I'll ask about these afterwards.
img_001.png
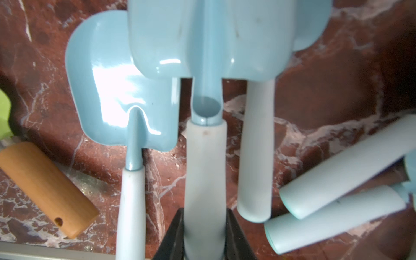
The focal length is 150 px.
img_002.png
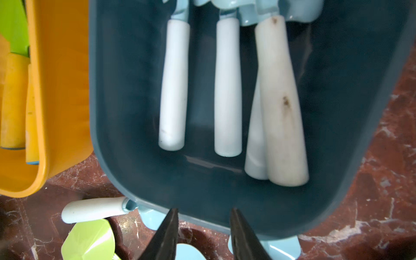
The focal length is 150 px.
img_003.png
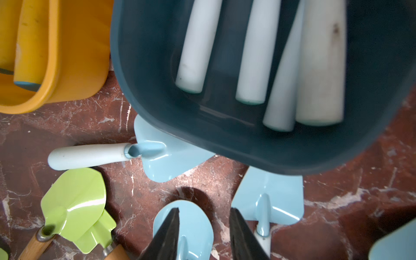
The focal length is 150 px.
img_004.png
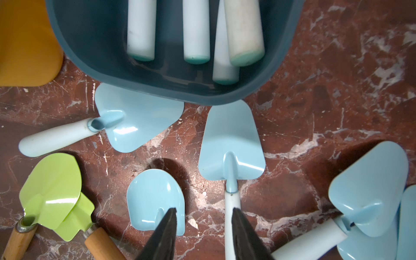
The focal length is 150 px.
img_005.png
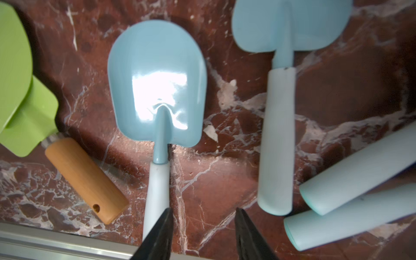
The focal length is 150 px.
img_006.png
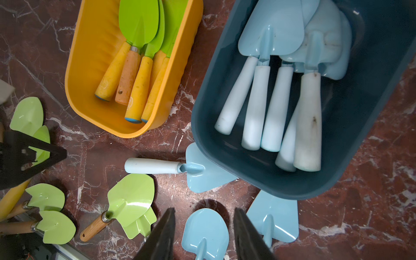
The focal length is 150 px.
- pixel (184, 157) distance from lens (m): 0.254
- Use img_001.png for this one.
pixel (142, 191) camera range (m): 0.125
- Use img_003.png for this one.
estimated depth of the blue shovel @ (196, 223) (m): 0.170
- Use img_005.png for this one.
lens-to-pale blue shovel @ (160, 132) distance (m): 0.125
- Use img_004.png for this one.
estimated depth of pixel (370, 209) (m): 0.145
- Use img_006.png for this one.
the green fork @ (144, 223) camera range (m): 0.268
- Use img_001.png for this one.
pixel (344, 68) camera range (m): 0.108
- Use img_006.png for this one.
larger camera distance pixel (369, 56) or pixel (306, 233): pixel (306, 233)
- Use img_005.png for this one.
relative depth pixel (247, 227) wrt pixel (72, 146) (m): -0.055
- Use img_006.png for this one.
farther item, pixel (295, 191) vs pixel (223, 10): pixel (223, 10)
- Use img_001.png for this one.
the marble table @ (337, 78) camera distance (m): 0.111
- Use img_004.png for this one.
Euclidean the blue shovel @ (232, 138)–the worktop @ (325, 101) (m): 0.105
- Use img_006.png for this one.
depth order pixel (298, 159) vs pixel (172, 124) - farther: pixel (172, 124)
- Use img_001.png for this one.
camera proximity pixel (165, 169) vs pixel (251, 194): pixel (251, 194)
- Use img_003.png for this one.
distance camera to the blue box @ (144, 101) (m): 0.100
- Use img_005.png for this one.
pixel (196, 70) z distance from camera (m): 0.102
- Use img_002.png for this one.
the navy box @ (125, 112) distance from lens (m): 0.127
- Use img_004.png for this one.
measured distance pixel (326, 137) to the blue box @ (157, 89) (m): 0.179
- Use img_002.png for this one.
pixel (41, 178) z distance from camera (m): 0.124
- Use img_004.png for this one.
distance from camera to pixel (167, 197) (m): 0.181
